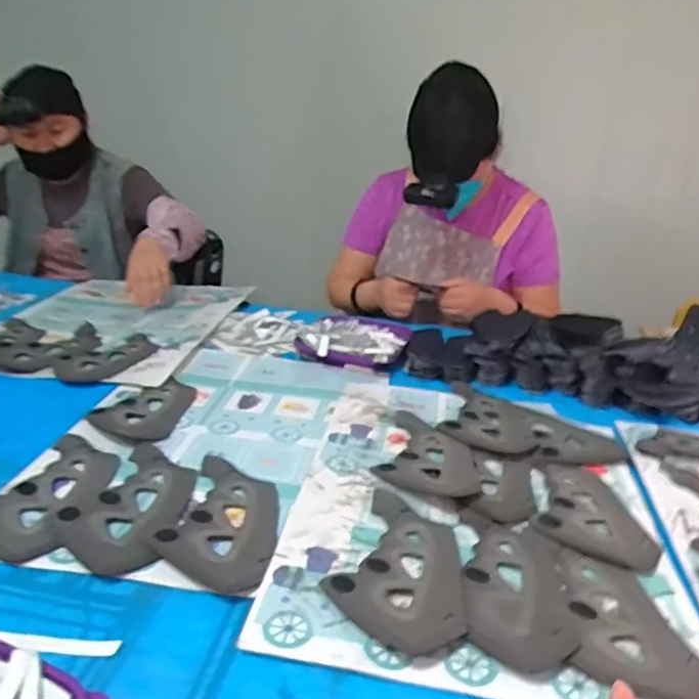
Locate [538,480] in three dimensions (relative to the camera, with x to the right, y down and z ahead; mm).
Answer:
(230, 159, 760)

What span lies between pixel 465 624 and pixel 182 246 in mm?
1138

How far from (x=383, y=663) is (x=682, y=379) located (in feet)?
2.186

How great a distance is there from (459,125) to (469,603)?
0.979m

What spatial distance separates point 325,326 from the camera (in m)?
1.149

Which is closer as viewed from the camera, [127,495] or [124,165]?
[127,495]

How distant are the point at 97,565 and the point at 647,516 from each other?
584mm

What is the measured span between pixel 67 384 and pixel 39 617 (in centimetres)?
43.9

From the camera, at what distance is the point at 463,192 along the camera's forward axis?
4.176ft

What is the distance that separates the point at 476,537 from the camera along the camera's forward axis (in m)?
0.650

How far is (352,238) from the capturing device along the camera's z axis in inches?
60.27

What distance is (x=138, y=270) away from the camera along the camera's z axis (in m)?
1.306

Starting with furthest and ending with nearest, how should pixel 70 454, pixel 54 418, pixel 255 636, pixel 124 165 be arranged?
1. pixel 124 165
2. pixel 54 418
3. pixel 70 454
4. pixel 255 636

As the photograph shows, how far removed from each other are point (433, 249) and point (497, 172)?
23.5cm

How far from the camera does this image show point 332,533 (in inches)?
25.18

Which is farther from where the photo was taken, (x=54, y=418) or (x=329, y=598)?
(x=54, y=418)

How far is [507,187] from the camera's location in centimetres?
146.5

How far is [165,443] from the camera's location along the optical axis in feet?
2.549

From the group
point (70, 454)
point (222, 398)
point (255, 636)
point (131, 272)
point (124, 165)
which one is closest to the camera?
point (255, 636)

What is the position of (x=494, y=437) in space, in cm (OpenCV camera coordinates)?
(19.6, 11.8, 84.2)

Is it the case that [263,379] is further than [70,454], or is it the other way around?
[263,379]

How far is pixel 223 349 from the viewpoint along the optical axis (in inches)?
42.28

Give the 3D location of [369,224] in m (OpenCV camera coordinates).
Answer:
(0.050, -0.307, 1.531)
